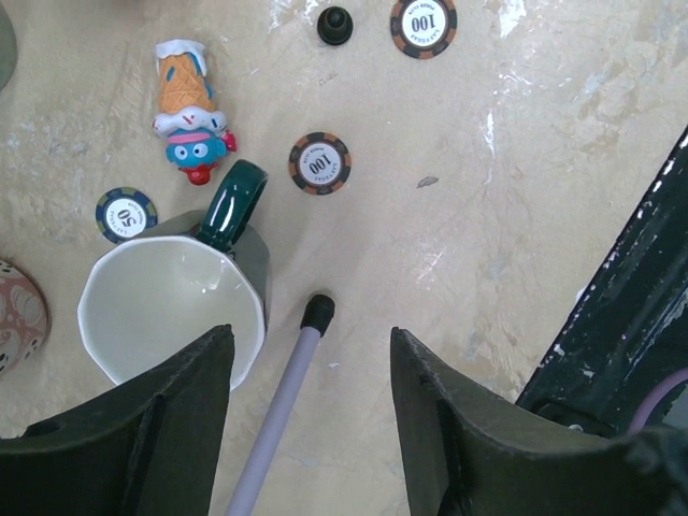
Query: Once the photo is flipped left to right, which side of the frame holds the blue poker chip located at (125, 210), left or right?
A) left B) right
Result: B)
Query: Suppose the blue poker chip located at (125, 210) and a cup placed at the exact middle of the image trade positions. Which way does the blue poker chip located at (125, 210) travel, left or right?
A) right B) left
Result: A)
